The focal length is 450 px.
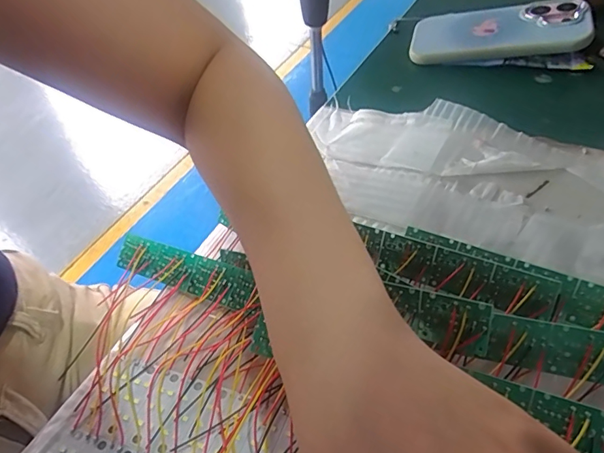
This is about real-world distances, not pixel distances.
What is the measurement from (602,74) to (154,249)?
0.429 metres

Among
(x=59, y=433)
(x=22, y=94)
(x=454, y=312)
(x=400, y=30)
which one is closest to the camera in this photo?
(x=454, y=312)

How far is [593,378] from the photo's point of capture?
0.654ft

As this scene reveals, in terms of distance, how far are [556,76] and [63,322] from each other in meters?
0.532

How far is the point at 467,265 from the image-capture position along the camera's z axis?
9.99 inches

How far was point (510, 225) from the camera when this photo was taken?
29.9cm

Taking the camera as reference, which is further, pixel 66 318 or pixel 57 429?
pixel 66 318

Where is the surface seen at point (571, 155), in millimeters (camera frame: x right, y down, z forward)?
(210, -53, 343)

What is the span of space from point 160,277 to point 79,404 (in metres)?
0.093

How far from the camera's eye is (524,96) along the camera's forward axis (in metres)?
0.456

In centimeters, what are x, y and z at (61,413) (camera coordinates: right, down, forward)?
(-13.6, 10.8, 25.1)

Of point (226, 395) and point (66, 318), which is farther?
point (66, 318)

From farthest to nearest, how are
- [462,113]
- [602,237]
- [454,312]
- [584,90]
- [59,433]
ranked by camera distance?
[584,90] → [462,113] → [602,237] → [59,433] → [454,312]

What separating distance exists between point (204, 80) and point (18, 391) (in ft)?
0.911

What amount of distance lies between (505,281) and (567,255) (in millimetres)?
72

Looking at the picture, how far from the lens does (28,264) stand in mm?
467

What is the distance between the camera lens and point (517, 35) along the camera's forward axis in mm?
457

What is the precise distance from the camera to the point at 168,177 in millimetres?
1529

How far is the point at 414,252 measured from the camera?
0.892ft

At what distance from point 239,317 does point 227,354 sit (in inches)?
0.88

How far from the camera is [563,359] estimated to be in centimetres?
20.6

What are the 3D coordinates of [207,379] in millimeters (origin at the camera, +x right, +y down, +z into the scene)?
(-54, 90, 252)

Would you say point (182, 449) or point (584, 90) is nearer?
point (182, 449)
